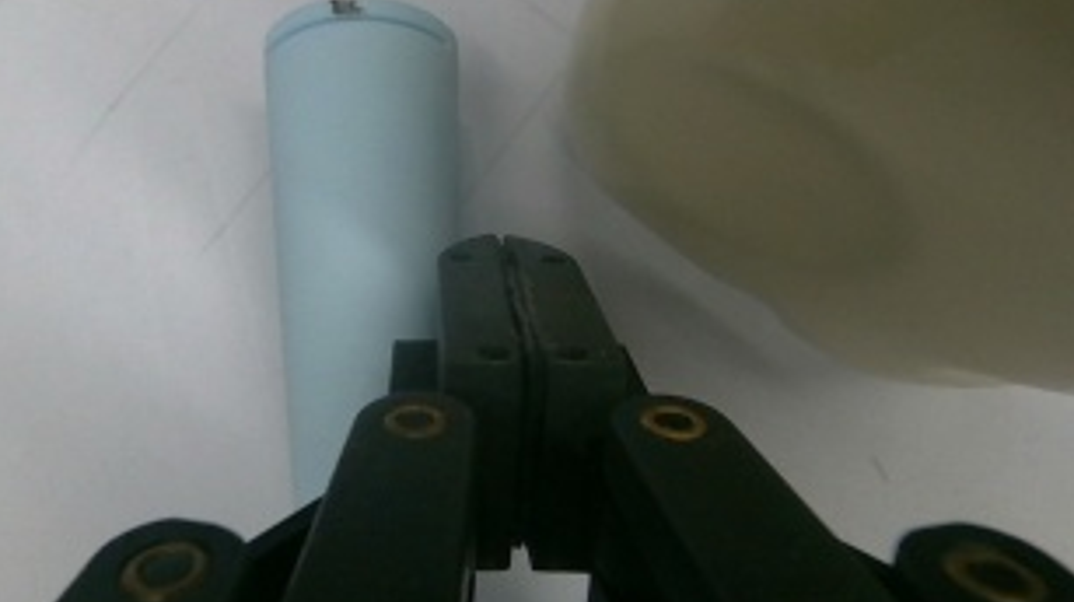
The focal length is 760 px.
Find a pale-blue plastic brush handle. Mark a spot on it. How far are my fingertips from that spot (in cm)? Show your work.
Where the fingertips would meet: at (499, 327), depth ≈ 11.2 cm
Pale-blue plastic brush handle: at (365, 194), depth ≈ 9.2 cm
Ahead = object depth − fingertip depth = 9.2 − 11.2 = -2.0 cm
Right of the fingertips ≈ -1.8 cm
Down from the fingertips ≈ -1.7 cm
Total distance = √(ahead² + right² + down²) = √((-2.0)² + (-1.8)² + (-1.7)²) = 3.2 cm
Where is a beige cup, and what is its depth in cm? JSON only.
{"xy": [907, 89], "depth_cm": 5.7}
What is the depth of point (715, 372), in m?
0.130
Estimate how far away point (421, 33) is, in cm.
9.3
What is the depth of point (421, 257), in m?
0.097
